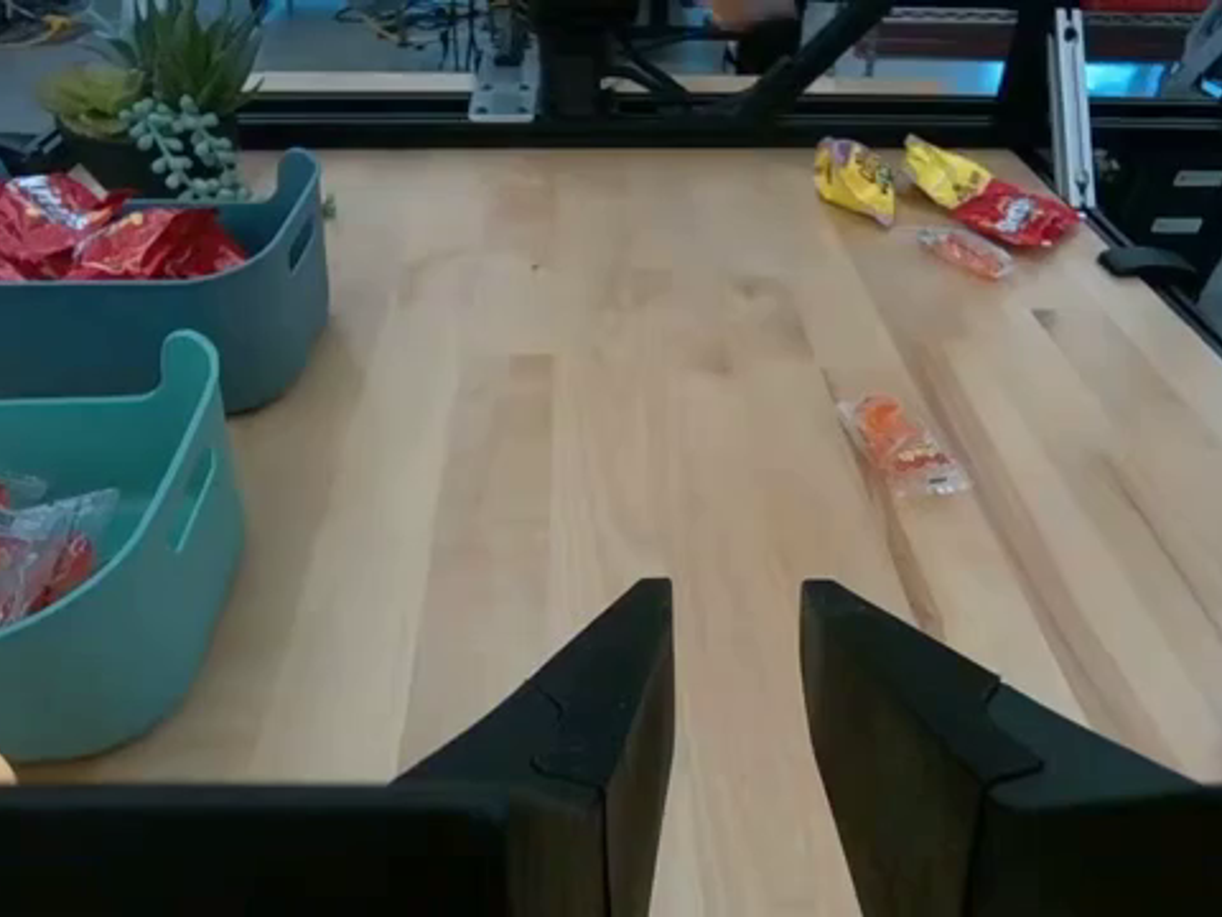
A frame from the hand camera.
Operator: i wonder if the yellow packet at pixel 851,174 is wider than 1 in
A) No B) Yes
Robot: B
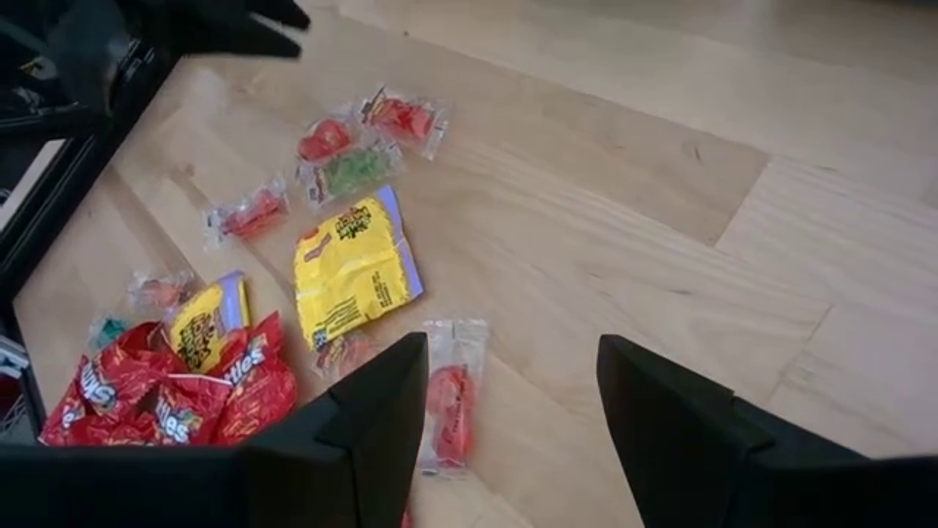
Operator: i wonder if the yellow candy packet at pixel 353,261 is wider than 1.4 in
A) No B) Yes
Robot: B
